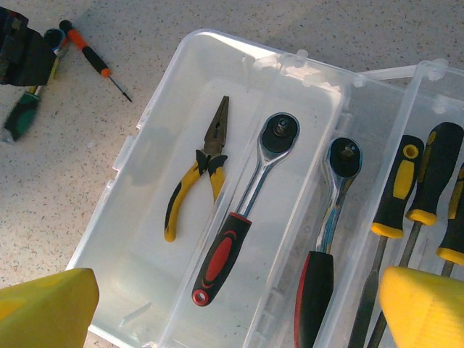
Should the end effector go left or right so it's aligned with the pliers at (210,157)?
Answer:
Left, that's it.
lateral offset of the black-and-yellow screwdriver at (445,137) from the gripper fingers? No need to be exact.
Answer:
Looks like 12 centimeters right.
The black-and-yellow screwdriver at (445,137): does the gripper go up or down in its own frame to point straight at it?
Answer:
It's up.
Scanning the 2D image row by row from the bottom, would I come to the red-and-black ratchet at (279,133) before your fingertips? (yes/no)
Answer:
No.
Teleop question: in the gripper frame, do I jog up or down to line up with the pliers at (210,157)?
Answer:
It's down.
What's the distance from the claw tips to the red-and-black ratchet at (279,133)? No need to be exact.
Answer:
14 centimeters, roughly.
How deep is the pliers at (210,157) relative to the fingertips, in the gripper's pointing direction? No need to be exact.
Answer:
20 centimeters along the approach axis.
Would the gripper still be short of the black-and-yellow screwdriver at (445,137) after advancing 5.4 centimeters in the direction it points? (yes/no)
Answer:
yes
